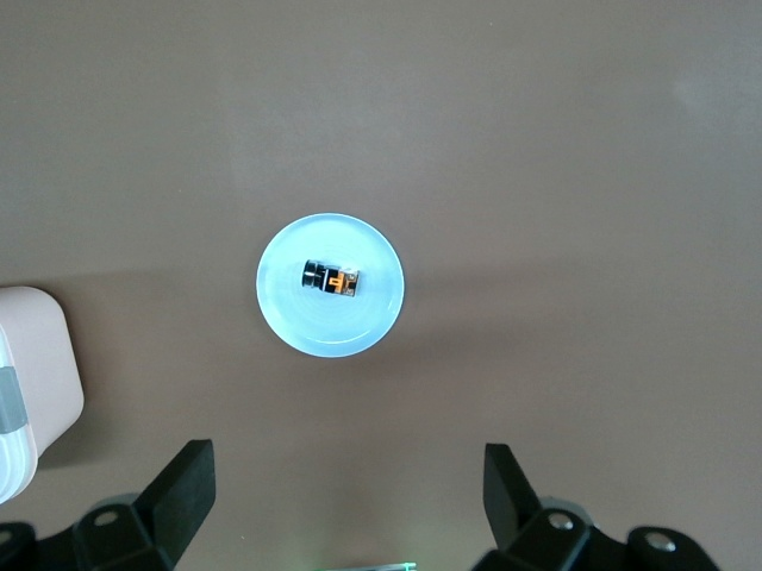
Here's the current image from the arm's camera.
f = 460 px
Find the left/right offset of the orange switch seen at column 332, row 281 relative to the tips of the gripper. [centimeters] About 4.8 cm left.
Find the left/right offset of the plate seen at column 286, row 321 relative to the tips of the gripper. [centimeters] About 11.2 cm left.
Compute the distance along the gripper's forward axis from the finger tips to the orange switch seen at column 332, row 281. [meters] The orange switch seen at column 332, row 281 is 0.404 m ahead.
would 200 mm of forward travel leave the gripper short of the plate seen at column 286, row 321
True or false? true
